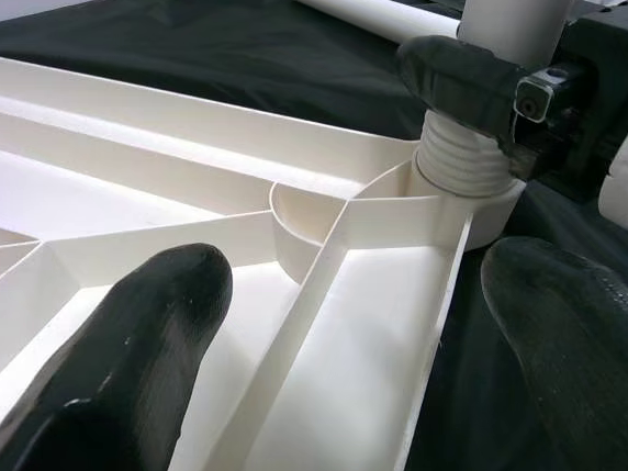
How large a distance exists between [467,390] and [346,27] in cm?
34.0

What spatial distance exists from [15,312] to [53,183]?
116 mm

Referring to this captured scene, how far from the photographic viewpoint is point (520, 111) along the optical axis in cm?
14.2

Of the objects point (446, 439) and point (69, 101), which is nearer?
point (446, 439)

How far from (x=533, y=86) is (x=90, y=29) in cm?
39.5

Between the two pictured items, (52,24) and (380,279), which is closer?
(380,279)

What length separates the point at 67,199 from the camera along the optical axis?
0.825 feet

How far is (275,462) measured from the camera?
0.14 metres

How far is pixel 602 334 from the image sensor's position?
0.215ft

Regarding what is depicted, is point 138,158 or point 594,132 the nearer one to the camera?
point 594,132

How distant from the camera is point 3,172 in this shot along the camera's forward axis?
10.57 inches

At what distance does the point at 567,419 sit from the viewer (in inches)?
2.80

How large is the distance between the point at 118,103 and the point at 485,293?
0.26 metres

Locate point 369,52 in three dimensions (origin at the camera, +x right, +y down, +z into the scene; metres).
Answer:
(0.046, -0.153, 0.368)

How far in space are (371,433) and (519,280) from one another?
91 millimetres

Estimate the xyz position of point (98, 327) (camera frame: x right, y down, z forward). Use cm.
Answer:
(-3.1, 1.3, 6.4)

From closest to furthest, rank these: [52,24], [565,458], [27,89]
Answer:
[565,458], [27,89], [52,24]

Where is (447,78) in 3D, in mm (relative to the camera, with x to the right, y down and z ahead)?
(51, -60, 167)

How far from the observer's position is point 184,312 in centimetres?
7.6

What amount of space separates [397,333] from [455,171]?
0.08 metres

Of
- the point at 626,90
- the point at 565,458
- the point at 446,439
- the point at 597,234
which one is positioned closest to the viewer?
the point at 565,458

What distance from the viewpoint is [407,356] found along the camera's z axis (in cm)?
17.2

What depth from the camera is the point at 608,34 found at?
0.419 ft
